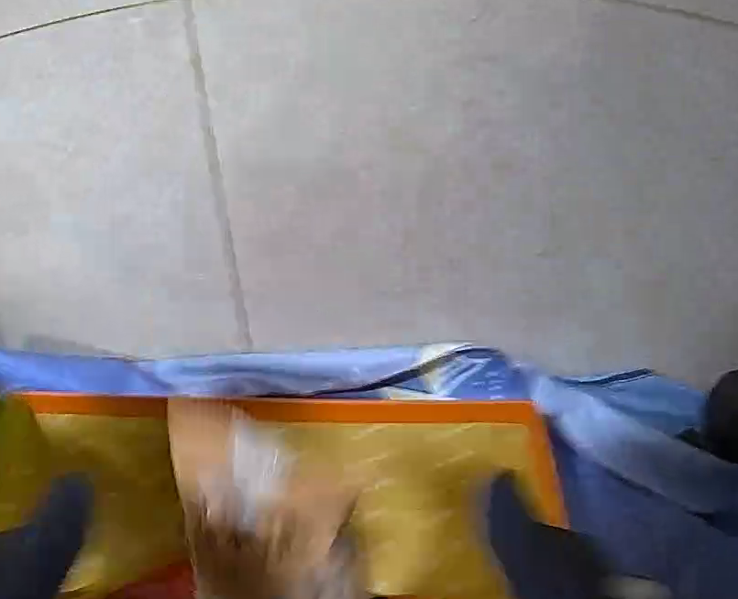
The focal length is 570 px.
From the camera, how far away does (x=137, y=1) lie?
305mm

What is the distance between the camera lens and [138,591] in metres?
0.304

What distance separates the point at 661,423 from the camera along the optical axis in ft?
1.343

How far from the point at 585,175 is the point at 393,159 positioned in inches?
5.07

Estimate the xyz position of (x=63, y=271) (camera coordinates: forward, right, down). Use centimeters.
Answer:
(44.6, -26.7, -2.7)

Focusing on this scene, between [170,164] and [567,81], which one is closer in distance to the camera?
[567,81]

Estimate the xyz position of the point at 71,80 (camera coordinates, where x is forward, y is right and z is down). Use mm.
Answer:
(339, -205, -160)

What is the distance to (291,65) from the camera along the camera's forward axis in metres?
0.328

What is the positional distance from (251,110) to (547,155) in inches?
7.64

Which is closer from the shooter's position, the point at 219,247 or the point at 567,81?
the point at 567,81

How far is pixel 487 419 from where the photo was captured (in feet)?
1.068

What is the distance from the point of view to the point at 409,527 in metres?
0.374

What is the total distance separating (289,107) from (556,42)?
173 millimetres

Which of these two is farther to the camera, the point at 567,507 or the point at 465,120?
the point at 567,507

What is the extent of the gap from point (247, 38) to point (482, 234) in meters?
0.203

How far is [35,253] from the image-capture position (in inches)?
17.19

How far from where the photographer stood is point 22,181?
1.289ft

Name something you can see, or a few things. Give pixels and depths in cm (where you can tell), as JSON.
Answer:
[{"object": "open orange cardboard box", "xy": [551, 490], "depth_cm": 27.5}, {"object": "tan peanut bag", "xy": [275, 563]}]
